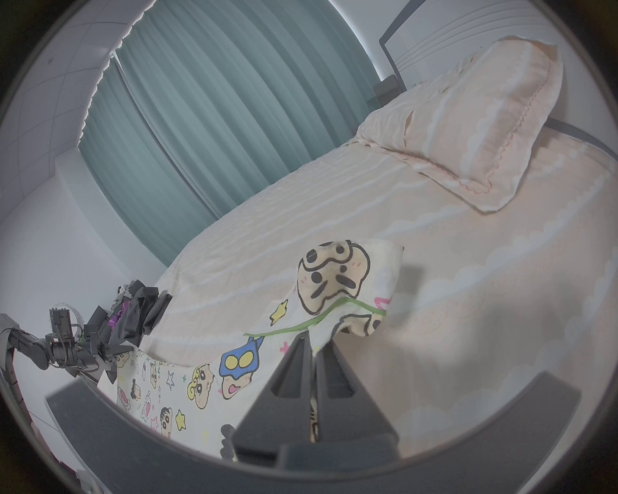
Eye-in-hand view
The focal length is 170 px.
### Estimate the depth separation of the spot at (x=180, y=234) relative to the spot at (x=294, y=161).
(A) 27.8 cm
(B) 49.8 cm
(C) 15.5 cm
(D) 8.7 cm
B

### Range to the spot at (x=301, y=177)?
(A) 35.4 cm
(B) 66.5 cm
B

### What's the straight distance from the spot at (x=180, y=234) over to the spot at (x=453, y=264)?
(A) 344.6 cm
(B) 230.8 cm
B

### From where this photo was taken, how far away is the spot at (x=326, y=110)?
(A) 97.8 cm
(B) 194.2 cm
(C) 49.3 cm
A

### Measure how far the spot at (x=308, y=189) and the spot at (x=326, y=110) are from each other.
(A) 97.9 cm
(B) 60.4 cm
A

### Quick one: depth of the spot at (x=453, y=264)?
(A) 34.4 cm
(B) 10.4 cm
(C) 23.1 cm
(D) 15.5 cm
B

### Distance, the spot at (x=301, y=177) to the spot at (x=294, y=161)?
(A) 65.1 cm
(B) 31.6 cm
(C) 15.3 cm
A

